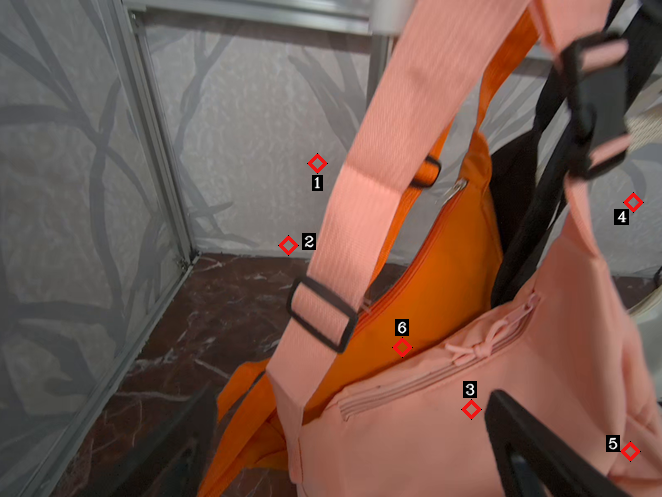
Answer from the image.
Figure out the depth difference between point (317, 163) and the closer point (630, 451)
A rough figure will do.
It's 37 cm farther away.
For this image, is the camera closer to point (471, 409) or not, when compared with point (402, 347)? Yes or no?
yes
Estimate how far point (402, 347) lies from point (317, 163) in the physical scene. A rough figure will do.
Somewhere around 37 cm.
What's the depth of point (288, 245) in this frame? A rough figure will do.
Approximately 62 cm.
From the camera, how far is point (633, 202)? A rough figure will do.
The camera is 55 cm from point (633, 202).
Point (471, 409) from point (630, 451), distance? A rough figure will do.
About 9 cm, straight-line.
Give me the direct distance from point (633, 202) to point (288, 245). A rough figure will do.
Estimated: 75 cm.
